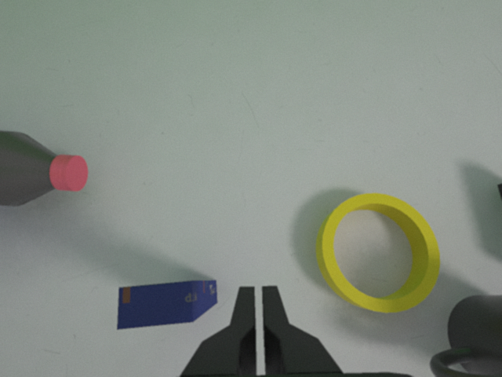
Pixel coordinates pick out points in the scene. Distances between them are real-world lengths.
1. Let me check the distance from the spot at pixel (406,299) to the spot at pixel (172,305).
0.182 meters
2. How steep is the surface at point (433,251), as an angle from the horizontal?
0°
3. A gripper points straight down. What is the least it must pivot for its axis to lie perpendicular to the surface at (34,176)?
44°
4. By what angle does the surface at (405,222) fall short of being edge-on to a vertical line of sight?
0°
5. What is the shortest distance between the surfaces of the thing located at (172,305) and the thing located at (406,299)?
0.088 meters
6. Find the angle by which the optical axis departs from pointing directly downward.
17°
